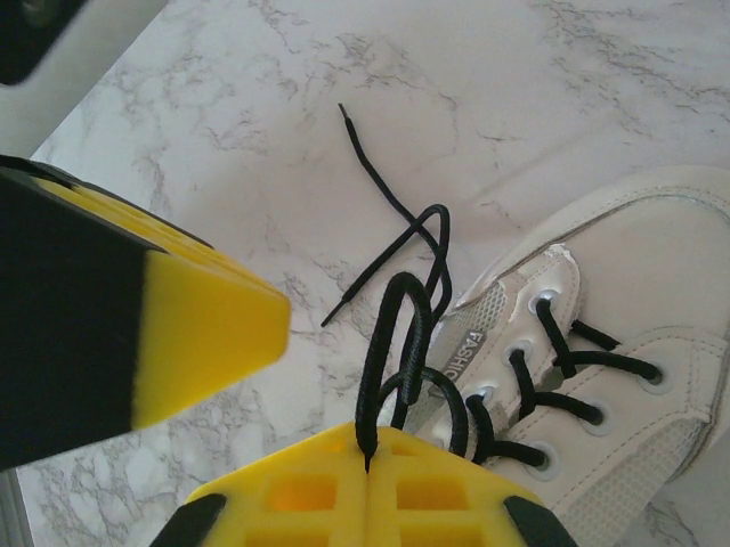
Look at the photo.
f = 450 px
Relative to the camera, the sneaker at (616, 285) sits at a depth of 18.0 cm.
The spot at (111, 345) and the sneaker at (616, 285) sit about 17.8 cm from each other.
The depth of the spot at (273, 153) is 30.8 cm.
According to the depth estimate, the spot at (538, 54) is 24.4 cm from the camera.
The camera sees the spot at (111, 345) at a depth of 7.9 cm.
